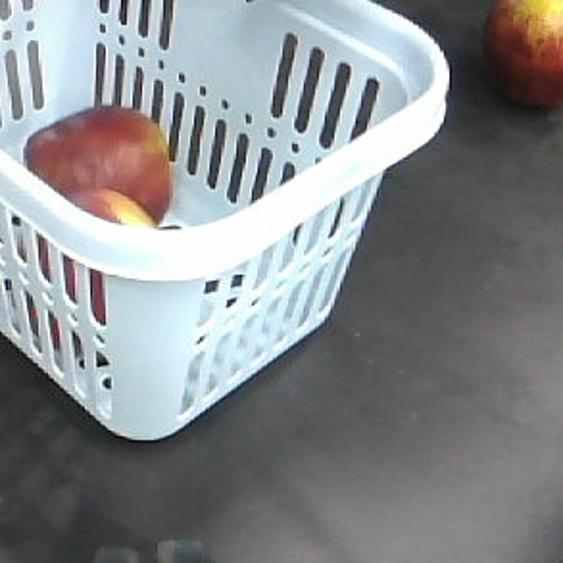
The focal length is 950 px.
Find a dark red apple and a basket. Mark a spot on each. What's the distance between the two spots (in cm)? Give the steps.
Dark red apple: at (106, 145), depth ~ 49.9 cm
Basket: at (256, 154), depth ~ 49.9 cm
Offset across the image ~ 7.9 cm
Depth offset = 49.9 - 49.9 = 0.0 cm
Straight-line distance = sqrt(offset across the image**2 + depth offset**2) = sqrt(7.9**2 + 0.0**2) = 7.9 cm
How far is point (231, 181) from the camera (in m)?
0.534
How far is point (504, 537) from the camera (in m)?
0.426
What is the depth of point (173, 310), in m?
0.365
